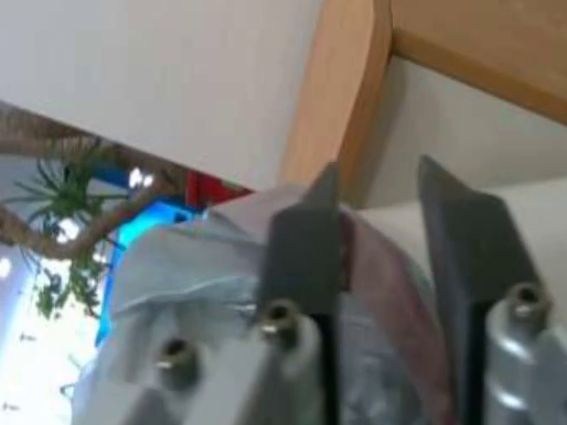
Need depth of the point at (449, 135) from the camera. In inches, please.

I'd say 14 in.

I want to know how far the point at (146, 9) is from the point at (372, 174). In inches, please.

Around 18 in, point to point.

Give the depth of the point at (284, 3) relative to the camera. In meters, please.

0.68 m, roughly.

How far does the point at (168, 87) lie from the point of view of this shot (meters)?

0.77 m, roughly.

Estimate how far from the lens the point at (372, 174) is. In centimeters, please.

37 cm from the camera.

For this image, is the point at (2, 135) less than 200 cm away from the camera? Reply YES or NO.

YES

